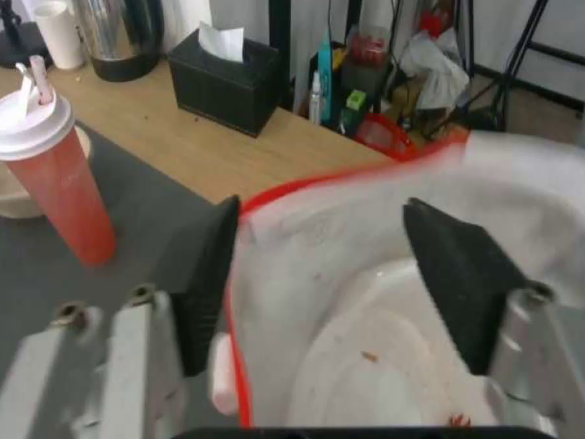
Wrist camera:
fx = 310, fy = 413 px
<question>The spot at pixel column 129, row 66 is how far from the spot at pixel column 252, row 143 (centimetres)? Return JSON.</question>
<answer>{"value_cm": 35.0}</answer>
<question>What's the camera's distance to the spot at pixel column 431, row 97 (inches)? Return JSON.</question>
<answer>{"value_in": 67.5}</answer>
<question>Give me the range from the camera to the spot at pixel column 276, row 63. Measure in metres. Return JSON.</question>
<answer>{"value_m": 0.652}</answer>
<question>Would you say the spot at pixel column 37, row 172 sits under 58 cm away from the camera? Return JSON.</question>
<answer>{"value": true}</answer>
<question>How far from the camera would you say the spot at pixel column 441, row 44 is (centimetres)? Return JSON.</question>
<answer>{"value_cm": 183.1}</answer>
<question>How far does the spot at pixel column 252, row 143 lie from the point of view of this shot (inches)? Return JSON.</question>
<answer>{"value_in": 25.8}</answer>
